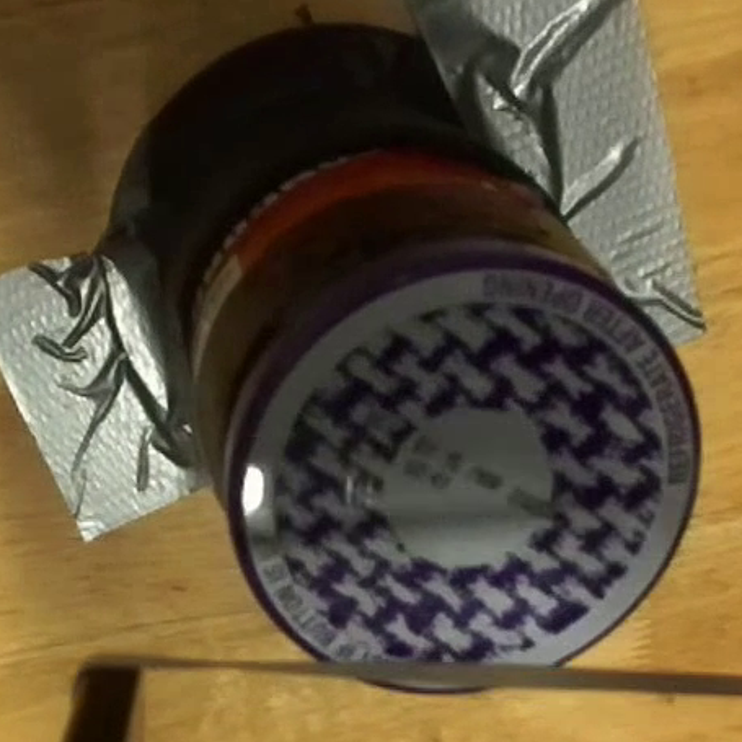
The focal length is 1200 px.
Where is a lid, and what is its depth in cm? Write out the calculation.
Position in the image: (462, 444)
Endpoints: (229, 449), (697, 456)
Span in pixels = sqrt((697 - 229)**2 + (456 - 449)**2) = 468 px
Real span ~ 6.5 cm
Distance = focal length * real span / span in pixels = 1200 * 6.5 / 468 = 16.7 cm
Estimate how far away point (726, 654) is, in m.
0.353
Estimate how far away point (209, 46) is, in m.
0.267
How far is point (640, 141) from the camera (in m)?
0.282
